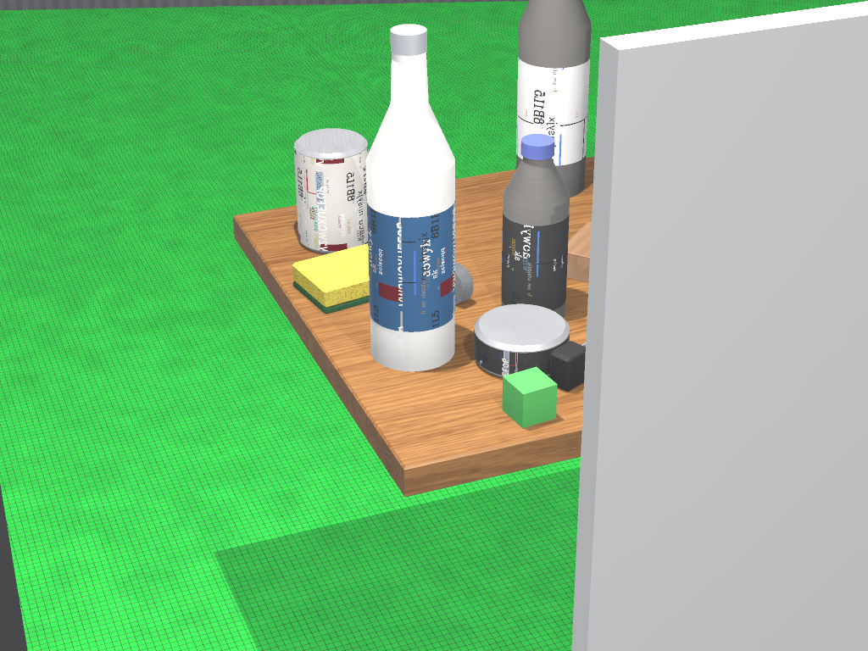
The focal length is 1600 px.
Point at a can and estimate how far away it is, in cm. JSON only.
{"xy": [331, 189], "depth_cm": 158.3}
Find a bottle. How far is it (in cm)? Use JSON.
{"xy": [411, 220], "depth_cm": 134.3}
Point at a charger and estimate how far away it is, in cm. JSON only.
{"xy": [568, 365], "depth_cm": 136.8}
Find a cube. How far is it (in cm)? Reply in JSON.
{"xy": [529, 397], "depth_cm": 132.0}
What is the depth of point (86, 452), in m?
2.410
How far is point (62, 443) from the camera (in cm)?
243.1
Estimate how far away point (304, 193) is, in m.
1.597
